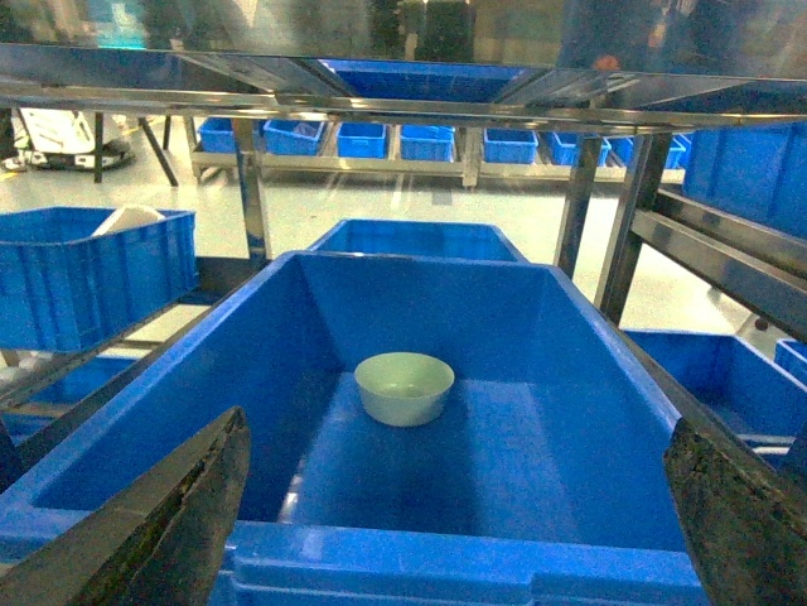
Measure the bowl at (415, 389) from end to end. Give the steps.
Physical span ≈ 11.2 cm
Opposite edges: (359, 389), (448, 389)
Apparent span = 448 − 359 = 89 px
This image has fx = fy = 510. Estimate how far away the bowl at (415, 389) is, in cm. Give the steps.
Depth = focal length × physical span / apparent span = 510 × 11.2 / 89 = 64.2 cm
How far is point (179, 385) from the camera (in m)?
0.353
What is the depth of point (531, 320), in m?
0.673
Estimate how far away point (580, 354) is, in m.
0.495
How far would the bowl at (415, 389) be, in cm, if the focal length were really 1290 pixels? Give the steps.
Depth = focal length × physical span / apparent span = 1290 × 11.2 / 89 = 162.3 cm
